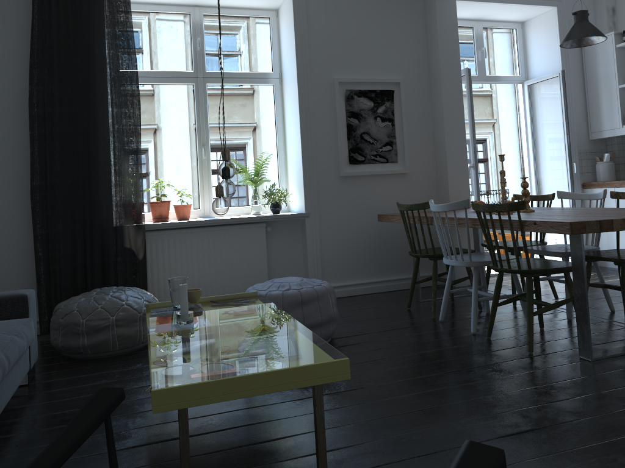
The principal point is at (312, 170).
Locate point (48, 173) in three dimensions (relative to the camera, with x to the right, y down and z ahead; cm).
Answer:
(-195, 3, 397)

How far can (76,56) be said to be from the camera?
410 cm

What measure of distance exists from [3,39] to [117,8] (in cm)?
87

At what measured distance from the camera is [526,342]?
122 inches

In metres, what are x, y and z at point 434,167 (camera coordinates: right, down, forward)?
(1.17, -0.02, 5.15)

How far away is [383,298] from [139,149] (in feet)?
7.77

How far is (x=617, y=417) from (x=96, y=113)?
377 cm

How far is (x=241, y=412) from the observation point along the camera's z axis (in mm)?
2327

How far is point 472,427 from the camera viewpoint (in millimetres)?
2047

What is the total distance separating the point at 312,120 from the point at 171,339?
17.0 feet

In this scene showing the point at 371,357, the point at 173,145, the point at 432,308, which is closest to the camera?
the point at 371,357

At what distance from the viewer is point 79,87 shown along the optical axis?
408 cm

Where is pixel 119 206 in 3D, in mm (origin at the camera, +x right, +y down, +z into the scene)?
(-1484, 280, 4143)

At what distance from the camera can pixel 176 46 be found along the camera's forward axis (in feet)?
16.2

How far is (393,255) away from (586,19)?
2.72 metres

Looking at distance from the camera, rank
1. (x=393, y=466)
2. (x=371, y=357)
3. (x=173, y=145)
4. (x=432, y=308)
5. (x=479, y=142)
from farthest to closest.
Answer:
(x=479, y=142) > (x=173, y=145) > (x=432, y=308) > (x=371, y=357) > (x=393, y=466)

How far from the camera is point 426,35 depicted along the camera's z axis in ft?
17.1

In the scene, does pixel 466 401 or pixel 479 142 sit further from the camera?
pixel 479 142

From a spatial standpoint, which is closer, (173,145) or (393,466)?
(393,466)

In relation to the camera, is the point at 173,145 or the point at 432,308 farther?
the point at 173,145

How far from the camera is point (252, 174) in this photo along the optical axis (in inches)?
191

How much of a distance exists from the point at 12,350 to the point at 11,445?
0.39 meters

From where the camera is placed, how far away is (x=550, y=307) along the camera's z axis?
298 centimetres
